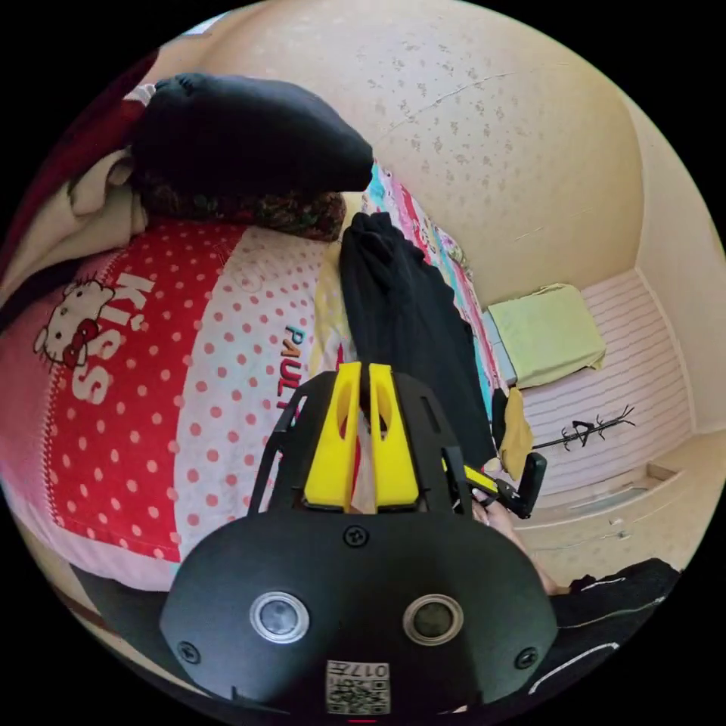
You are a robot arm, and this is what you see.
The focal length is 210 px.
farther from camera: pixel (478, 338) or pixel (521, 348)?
pixel (521, 348)
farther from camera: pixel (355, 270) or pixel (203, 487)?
pixel (355, 270)
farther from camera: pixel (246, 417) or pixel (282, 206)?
pixel (282, 206)
